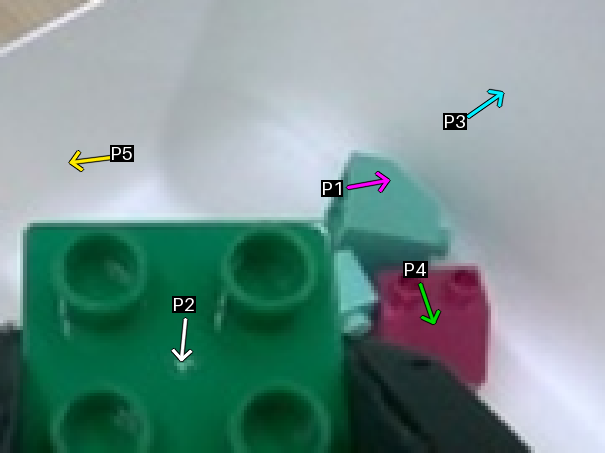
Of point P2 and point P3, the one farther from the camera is point P3.
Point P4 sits 300 millimetres from the camera.
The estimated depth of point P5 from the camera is 326 millimetres.
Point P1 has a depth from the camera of 327 millimetres.
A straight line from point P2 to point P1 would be 234 millimetres long.
